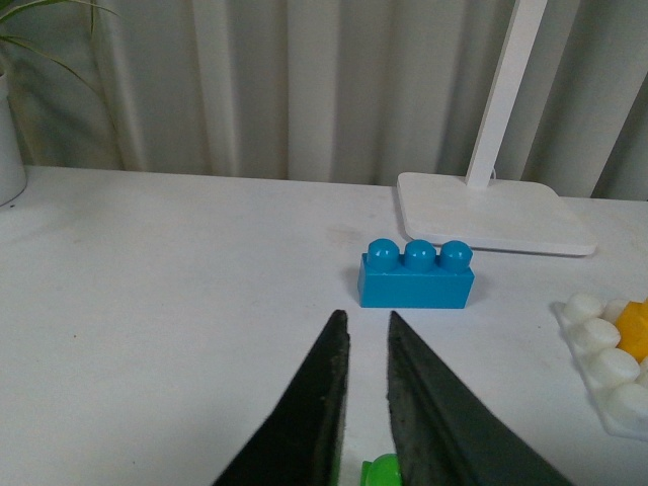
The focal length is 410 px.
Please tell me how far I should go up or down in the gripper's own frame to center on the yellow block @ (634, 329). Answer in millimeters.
Move 146 mm down.
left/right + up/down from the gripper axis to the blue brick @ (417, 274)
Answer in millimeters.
It's 71 mm right and 128 mm down.
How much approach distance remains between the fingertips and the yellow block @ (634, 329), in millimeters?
The yellow block @ (634, 329): 162 mm.
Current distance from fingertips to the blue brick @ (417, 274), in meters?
roughly 0.258 m
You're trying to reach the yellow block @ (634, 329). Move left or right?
Right for the yellow block @ (634, 329).
